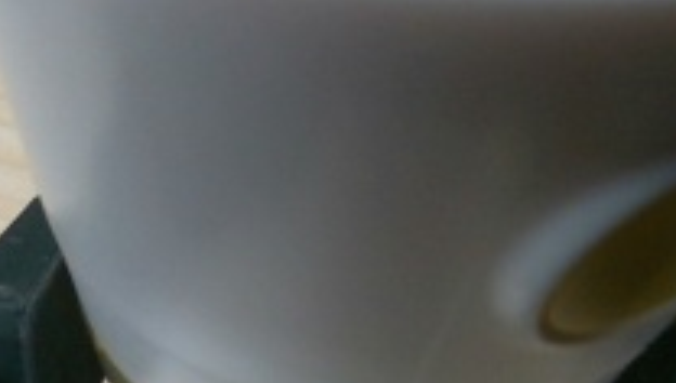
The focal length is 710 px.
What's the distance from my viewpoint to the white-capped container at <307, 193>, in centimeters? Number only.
4.4
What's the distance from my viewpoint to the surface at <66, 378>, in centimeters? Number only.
7.7
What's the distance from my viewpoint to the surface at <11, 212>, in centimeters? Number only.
16.6
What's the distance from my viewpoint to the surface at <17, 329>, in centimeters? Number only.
6.7
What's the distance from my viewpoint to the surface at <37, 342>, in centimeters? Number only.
6.9
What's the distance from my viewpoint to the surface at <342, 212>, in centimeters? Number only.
4.5
